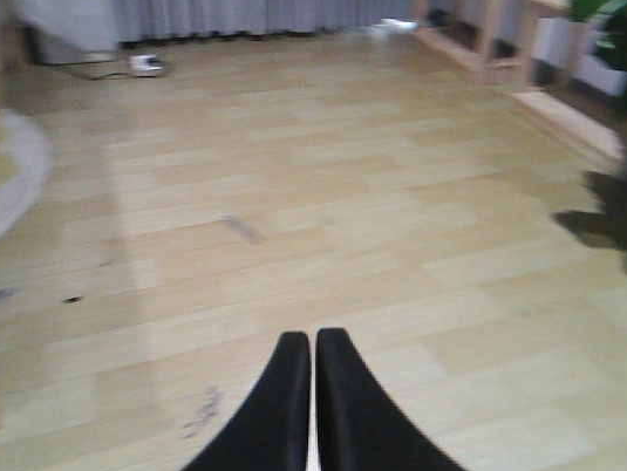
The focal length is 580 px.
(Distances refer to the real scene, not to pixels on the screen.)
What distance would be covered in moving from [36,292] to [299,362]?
1.51 meters

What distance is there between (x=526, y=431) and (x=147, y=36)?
268.5 centimetres

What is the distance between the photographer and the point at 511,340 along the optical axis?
4.597ft

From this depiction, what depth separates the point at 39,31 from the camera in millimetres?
2659

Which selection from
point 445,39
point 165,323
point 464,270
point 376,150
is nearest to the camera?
point 165,323

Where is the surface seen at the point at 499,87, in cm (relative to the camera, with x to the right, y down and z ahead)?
(87.3, -69.6, 272.8)

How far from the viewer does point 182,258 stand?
160.6cm

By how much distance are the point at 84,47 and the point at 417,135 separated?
1.63 m

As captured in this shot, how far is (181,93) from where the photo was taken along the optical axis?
2.56 meters

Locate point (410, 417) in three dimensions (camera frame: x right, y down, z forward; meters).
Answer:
(0.201, 0.377, 1.213)

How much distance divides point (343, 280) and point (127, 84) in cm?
161.8

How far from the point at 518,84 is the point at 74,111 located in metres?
1.88

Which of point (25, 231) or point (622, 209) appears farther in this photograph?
point (622, 209)

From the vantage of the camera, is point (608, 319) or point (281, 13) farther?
point (281, 13)

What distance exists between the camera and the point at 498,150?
2210mm

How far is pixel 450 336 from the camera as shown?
4.595 ft

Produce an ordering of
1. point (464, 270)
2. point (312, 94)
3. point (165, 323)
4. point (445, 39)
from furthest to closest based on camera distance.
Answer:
point (445, 39), point (312, 94), point (464, 270), point (165, 323)

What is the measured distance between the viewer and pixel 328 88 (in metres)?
2.66

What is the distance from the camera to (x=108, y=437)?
44.63 inches

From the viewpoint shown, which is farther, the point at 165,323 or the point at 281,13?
the point at 281,13

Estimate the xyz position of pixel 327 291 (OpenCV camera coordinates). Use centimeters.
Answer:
(3.6, 14.5, 151.7)

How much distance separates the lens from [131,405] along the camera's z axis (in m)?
1.19

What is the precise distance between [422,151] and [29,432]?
1.58 m
